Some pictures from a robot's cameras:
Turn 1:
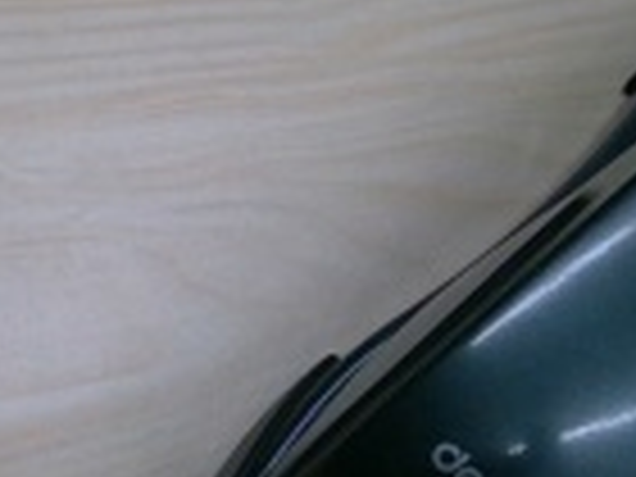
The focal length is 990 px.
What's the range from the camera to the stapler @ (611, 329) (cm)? 15.3cm
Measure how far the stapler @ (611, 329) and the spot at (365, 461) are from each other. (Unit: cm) 4.0cm
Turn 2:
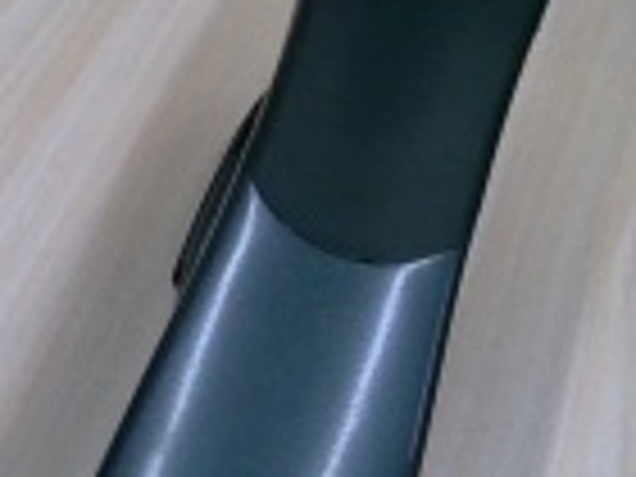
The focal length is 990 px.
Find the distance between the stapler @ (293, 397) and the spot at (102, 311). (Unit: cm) 10.4cm
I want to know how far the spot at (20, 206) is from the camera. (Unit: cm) 21.5cm
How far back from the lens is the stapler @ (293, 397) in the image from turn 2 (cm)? 11.0cm
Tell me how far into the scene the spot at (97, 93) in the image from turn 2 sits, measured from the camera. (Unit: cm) 23.7cm
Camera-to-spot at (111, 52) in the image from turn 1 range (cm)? 21.4cm
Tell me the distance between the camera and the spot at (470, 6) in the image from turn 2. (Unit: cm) 13.3cm
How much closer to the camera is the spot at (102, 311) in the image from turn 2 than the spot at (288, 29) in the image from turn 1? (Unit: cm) 3.7cm
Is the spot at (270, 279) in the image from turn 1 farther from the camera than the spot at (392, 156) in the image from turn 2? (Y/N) Y
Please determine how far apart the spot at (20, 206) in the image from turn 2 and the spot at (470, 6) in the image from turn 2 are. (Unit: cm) 11.9cm
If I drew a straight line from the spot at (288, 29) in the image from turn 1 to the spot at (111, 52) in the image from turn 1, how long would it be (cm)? 4.6cm
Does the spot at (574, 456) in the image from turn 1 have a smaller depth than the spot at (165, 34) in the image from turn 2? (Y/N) Y
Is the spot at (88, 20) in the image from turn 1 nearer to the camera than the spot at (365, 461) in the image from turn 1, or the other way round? the spot at (365, 461) in the image from turn 1
